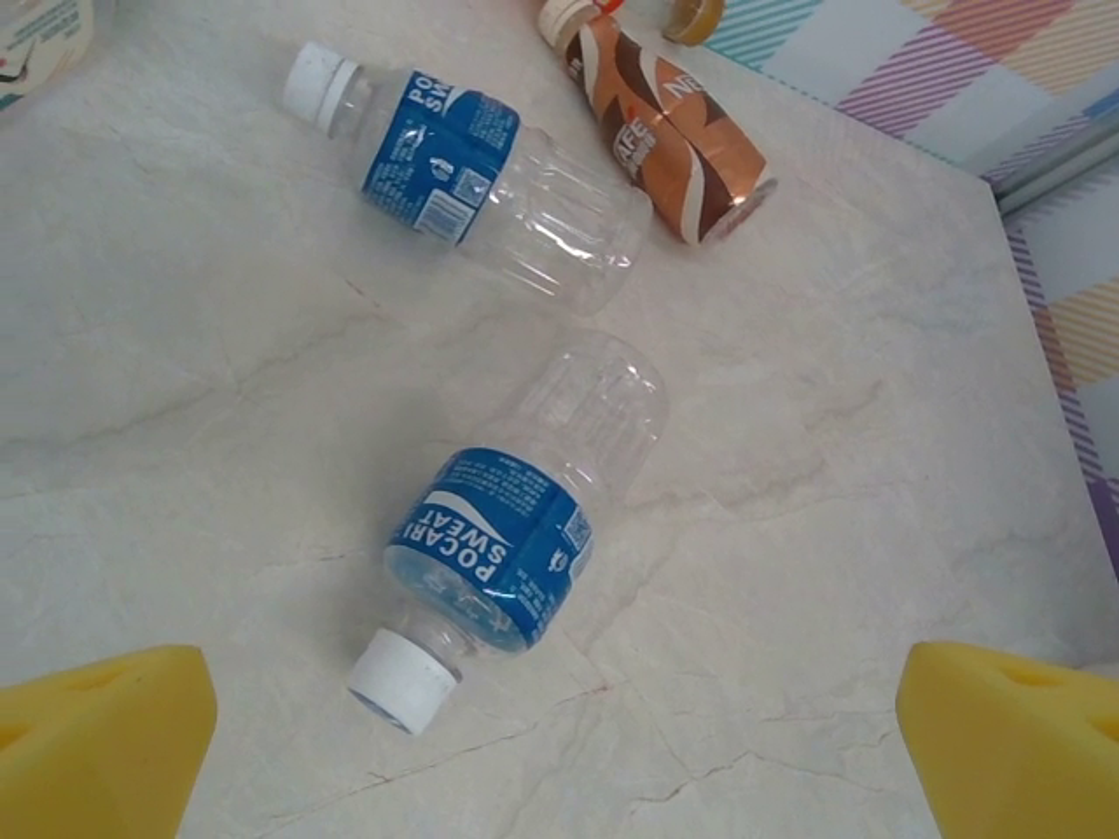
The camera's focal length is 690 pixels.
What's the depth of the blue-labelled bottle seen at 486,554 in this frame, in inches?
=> 8.5 inches.
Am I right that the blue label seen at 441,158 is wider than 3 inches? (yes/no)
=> No.
